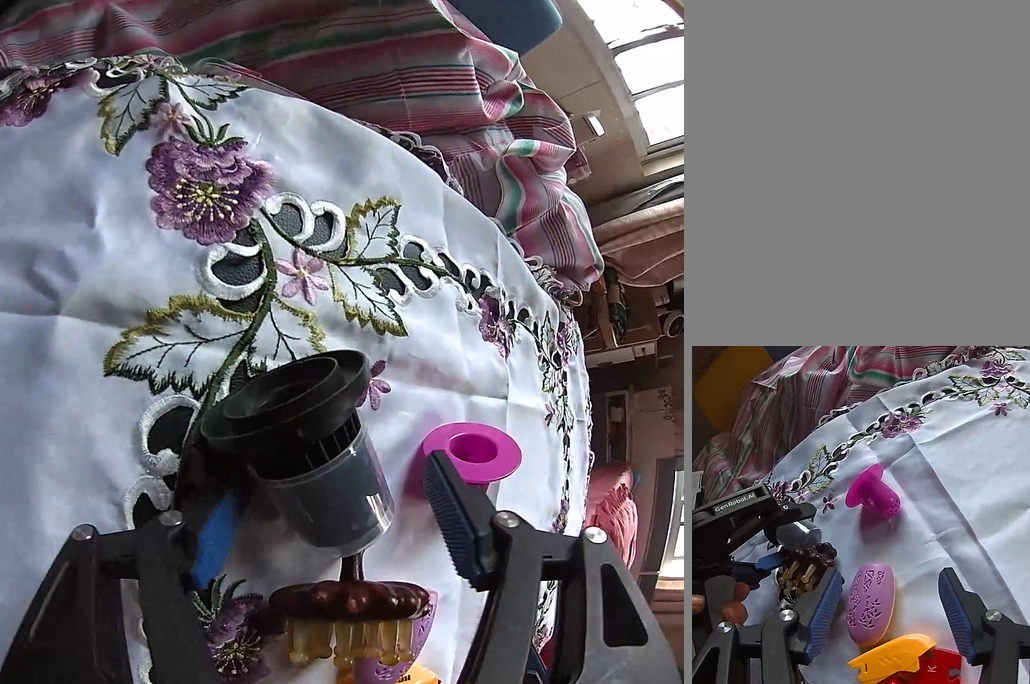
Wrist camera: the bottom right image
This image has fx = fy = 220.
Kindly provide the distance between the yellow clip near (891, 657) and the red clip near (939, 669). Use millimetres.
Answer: Roughly 38 millimetres in a straight line.
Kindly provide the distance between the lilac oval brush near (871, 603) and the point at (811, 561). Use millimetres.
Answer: Roughly 65 millimetres in a straight line.
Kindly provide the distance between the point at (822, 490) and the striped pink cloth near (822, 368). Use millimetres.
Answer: Roughly 308 millimetres in a straight line.
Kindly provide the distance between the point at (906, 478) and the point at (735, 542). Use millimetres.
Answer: Roughly 187 millimetres in a straight line.
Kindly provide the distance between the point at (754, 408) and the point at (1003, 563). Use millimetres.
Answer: Roughly 713 millimetres in a straight line.
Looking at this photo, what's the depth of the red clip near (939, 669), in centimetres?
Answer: 12.6 centimetres or so.
